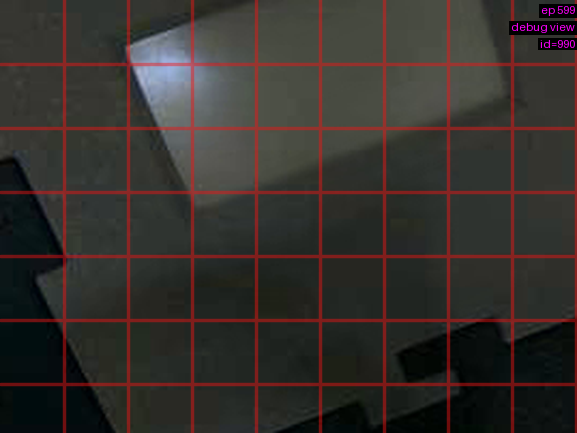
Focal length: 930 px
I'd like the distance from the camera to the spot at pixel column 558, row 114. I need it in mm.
133mm
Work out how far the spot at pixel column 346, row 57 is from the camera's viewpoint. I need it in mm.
129mm
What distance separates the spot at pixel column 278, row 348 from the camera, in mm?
138mm
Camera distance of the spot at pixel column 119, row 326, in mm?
135mm
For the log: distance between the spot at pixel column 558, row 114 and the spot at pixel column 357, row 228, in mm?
33mm
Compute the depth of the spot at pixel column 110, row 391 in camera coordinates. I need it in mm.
137mm
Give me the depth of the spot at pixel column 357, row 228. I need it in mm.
135mm
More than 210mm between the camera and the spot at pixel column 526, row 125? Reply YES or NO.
NO
